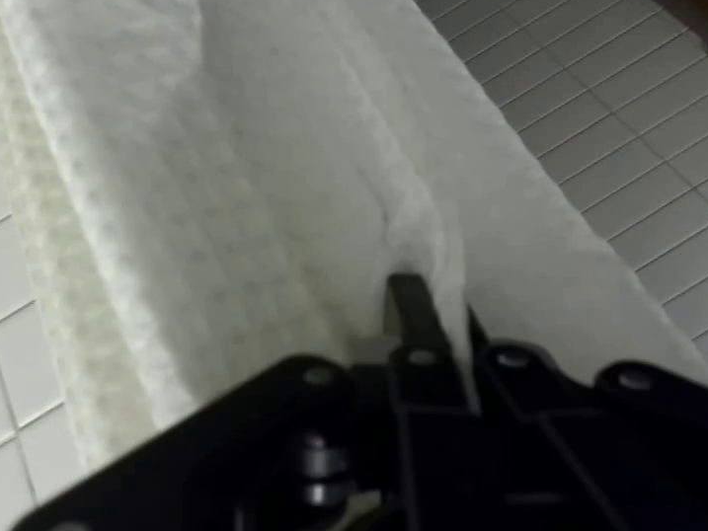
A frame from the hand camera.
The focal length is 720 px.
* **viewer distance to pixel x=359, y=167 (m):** 0.200
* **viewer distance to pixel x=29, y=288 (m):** 0.453
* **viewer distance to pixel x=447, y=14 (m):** 1.829
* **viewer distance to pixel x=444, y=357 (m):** 0.130
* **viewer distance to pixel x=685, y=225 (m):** 1.424
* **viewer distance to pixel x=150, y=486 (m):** 0.091
